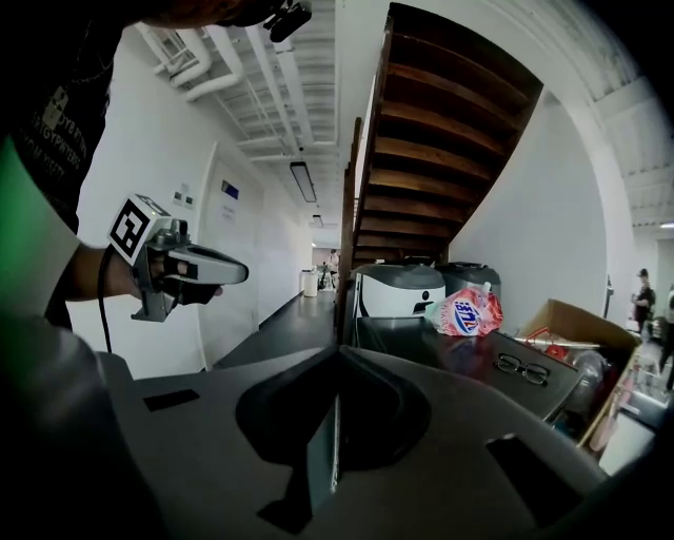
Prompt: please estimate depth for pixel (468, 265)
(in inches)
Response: about 44.1 in

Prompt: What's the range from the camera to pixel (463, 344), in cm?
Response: about 39.5 cm

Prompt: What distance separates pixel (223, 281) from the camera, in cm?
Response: about 19.0 cm

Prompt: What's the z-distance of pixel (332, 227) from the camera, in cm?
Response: about 489.6 cm

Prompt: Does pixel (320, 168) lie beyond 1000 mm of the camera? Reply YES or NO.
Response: YES

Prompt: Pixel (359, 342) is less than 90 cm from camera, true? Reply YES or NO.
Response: YES

